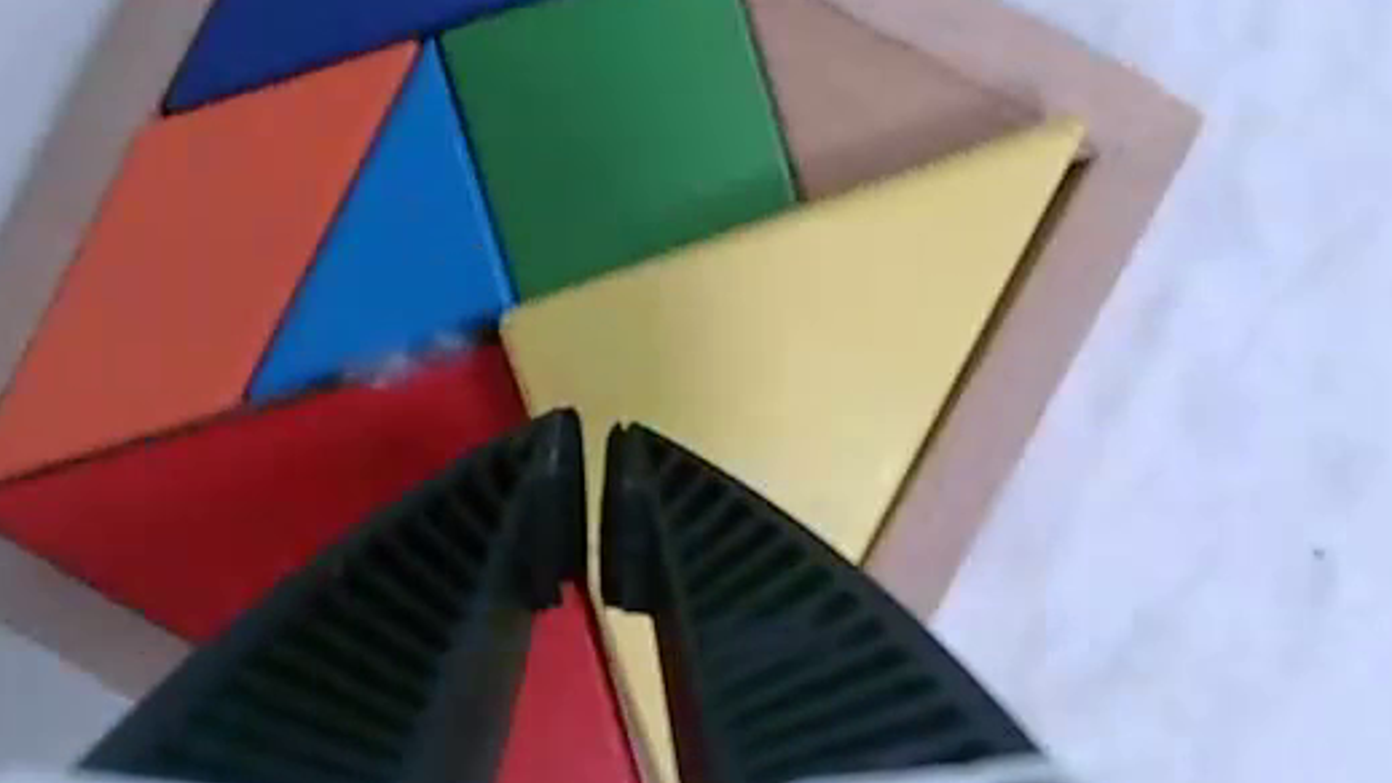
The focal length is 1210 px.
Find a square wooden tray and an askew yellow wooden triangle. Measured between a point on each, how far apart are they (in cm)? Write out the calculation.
Square wooden tray: at (859, 92), depth ≈ 14.5 cm
Askew yellow wooden triangle: at (832, 349), depth ≈ 14.5 cm
Offset in the image plane ≈ 3.1 cm
Depth offset = 14.5 - 14.5 = 0.0 cm
Straight-line distance = √(offset in the image plane² + depth offset²) = √(3.1² + 0.0²) = 3.1 cm
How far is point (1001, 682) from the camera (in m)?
0.16
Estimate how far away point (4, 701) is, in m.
0.16
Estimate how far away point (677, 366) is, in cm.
14.4
